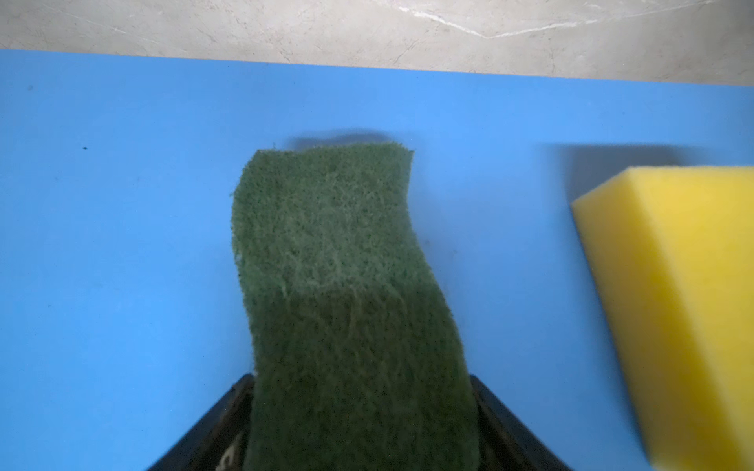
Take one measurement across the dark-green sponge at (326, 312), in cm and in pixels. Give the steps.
True span ≈ 6.3 cm
Edges: (248, 316), (447, 306)
Span in the image = √((447 − 248)² + (316 − 306)²) = 199 px
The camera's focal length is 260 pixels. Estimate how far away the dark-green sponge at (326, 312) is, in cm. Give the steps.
Depth = focal length × true span ÷ span in the image = 260 × 6.3 ÷ 199 = 8.2 cm
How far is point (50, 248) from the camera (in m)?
0.113
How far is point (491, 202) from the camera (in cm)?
12.6
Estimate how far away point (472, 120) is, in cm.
14.1
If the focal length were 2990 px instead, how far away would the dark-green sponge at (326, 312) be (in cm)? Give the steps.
Depth = focal length × true span ÷ span in the image = 2990 × 6.3 ÷ 199 = 94.7 cm
